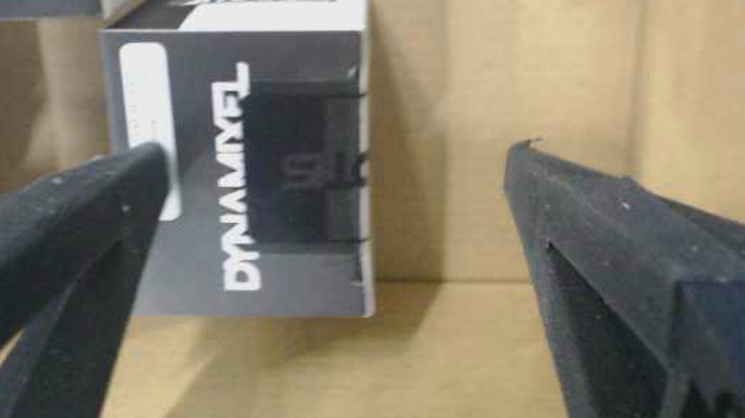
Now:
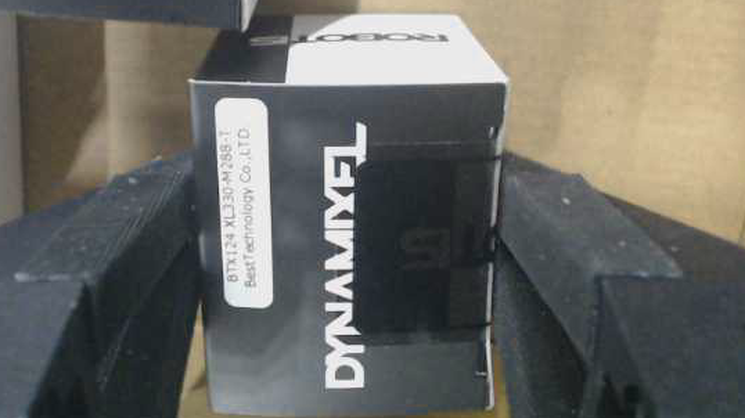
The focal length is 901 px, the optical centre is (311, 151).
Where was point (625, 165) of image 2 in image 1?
[509, 111]
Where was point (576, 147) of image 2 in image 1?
[462, 98]
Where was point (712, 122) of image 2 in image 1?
[583, 65]
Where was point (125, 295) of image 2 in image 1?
on the gripper
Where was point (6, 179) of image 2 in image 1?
out of view
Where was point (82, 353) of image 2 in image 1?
on the gripper
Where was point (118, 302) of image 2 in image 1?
on the gripper
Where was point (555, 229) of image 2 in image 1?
on the gripper
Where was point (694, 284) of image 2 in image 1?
on the gripper
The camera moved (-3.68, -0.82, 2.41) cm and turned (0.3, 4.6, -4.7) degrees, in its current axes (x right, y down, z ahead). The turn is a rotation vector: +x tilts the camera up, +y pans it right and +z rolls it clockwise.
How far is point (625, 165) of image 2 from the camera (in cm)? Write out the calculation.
In image 1: (509, 111)
Lens distortion: small
Corrected for the turn = (509, 111) rotated by (-0.3, -4.6, 4.7) degrees = (437, 129)
Disparity in x = 437 - 625 = -188 px
Pixels from centre = 437 - 311 = 126 px
Depth = (focal length × move right - pixels from centre × move ahead) / disparity = (901 × (-3.68) - 126 × 2.41) / (-188) = (-3315.68 - 303.66) / (-188) = -3619.34 / (-188) = 19.3 cm
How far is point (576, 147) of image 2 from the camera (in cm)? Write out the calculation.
In image 1: (462, 98)
Lens distortion: small
Corrected for the turn = (462, 98) rotated by (-0.3, -4.6, 4.7) degrees = (392, 113)
Disparity in x = 392 - 576 = -184 px
Pixels from centre = 392 - 311 = 81 px
Depth = (focal length × move right - pixels from centre × move ahead) / disparity = (901 × (-3.68) - 81 × 2.41) / (-184) = (-3315.68 - 195.21) / (-184) = -3510.89 / (-184) = 19.1 cm
